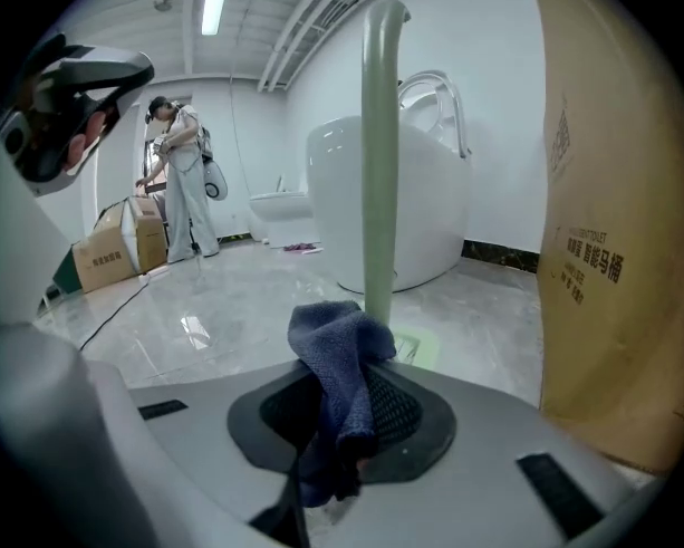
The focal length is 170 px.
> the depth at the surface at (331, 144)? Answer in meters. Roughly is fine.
About 0.31 meters
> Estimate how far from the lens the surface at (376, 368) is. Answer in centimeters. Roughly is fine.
About 9 centimeters
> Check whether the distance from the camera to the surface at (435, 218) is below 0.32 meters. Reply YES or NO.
NO
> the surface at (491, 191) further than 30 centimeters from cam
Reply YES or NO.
YES
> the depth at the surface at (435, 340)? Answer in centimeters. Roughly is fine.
About 27 centimeters
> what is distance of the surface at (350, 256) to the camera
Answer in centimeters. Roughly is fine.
About 43 centimeters
